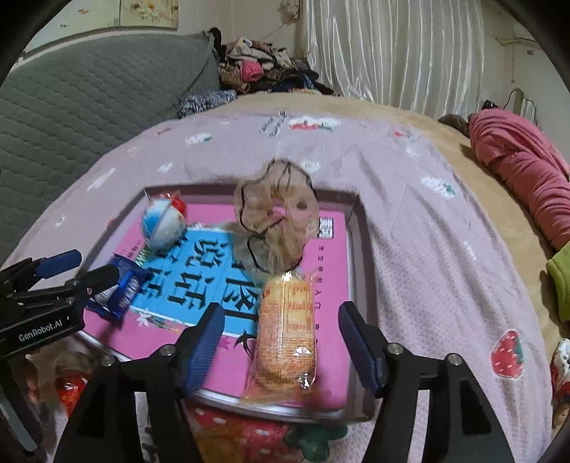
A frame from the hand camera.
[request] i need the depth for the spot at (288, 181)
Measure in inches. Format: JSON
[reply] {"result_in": 7.9}
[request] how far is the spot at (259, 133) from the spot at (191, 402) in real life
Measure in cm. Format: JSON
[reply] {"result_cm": 51.8}
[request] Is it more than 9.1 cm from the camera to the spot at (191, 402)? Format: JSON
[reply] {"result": true}
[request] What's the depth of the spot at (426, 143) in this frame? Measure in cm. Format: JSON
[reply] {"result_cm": 47.0}
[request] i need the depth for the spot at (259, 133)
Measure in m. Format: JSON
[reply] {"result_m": 0.466}
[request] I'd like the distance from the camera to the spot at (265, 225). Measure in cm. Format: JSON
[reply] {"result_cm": 20.1}
